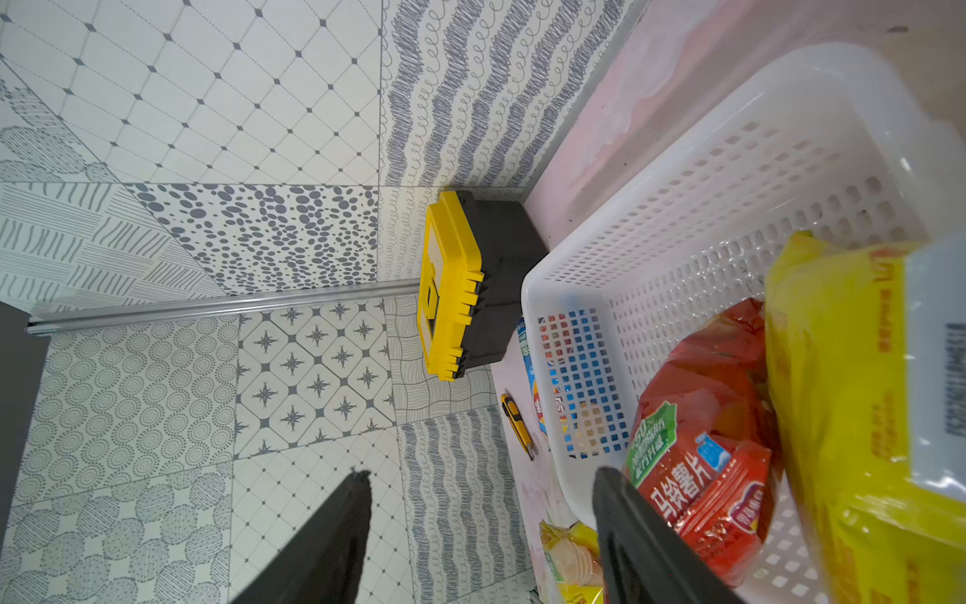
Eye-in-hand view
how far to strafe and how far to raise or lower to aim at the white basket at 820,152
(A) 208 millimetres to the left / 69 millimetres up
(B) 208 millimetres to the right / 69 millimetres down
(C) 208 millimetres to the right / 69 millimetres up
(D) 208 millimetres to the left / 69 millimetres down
(C)
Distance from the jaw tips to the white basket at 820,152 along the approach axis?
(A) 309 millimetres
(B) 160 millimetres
(B)
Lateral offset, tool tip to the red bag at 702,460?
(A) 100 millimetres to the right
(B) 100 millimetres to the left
(A)
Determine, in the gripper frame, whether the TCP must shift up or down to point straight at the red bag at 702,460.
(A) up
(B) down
(B)
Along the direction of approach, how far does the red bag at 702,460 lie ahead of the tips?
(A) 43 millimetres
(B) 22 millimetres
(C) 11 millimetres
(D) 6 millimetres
(A)
